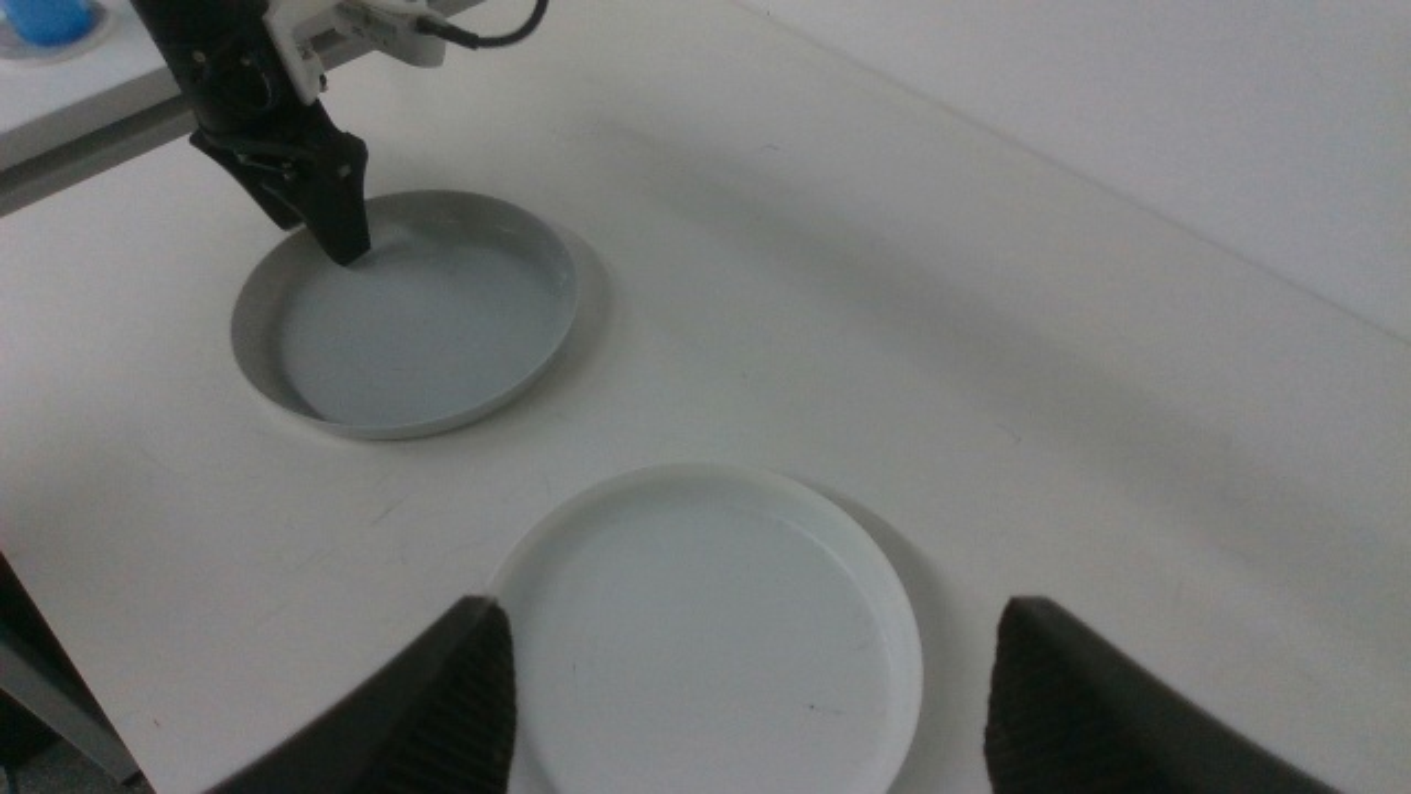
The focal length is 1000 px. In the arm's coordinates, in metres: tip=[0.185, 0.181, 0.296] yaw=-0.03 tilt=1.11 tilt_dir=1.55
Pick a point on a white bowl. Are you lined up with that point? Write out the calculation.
White bowl: at (708, 629)
Where the gripper would land if lowered straight down: below the picture
Offset right in the picture ≈ -0.011 m
Offset up in the picture ≈ 0.167 m
Picture right, in the arm's axes = (cos(yaw), sin(yaw)) = (cos(-0.03), sin(-0.03)) = (1.000, -0.030)
Picture up, in the arm's axes = (-sin(yaw), cos(yaw)) = (0.030, 1.000)
Move = offset right * picture right + offset up * picture up = -0.011 * (1.000, -0.030) + 0.167 * (0.030, 1.000) = (-0.006, 0.167) m
New position = tip + move = (0.185, 0.181) + (-0.006, 0.167) = (0.179, 0.348) m
Length of the move = sqrt((-0.006)^2 + 0.167^2) = 0.167 m
Lined up (within 0.02 m)? 0.167 >= 0.02, so no
